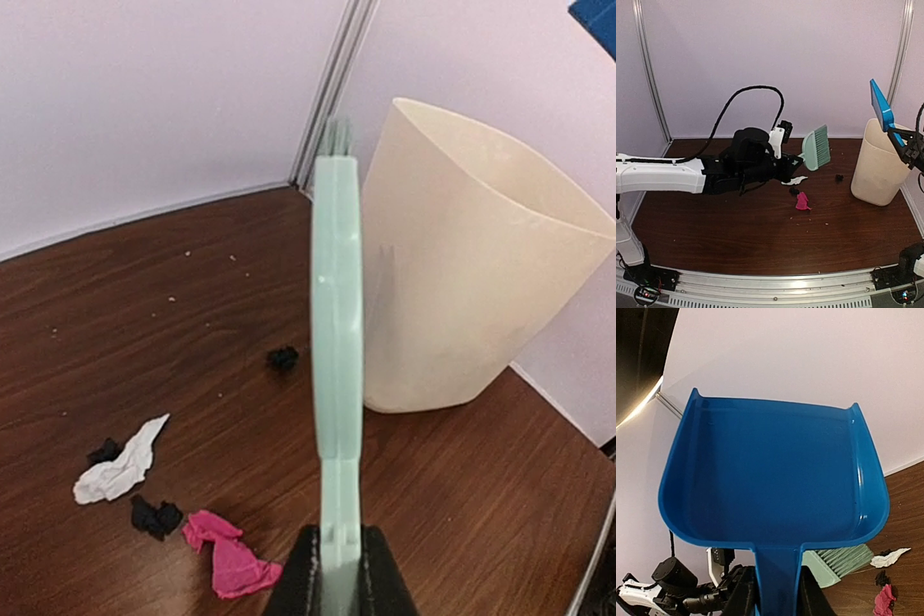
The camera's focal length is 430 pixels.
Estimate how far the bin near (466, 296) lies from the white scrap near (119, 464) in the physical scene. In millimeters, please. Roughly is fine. 303 millimetres
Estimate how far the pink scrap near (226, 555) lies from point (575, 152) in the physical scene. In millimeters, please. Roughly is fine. 575 millimetres
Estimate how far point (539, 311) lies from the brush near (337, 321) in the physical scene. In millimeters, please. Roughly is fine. 323 millimetres
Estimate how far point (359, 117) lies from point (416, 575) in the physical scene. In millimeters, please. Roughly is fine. 662 millimetres
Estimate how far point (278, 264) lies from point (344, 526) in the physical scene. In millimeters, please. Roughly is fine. 502 millimetres
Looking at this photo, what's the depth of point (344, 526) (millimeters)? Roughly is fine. 80 millimetres
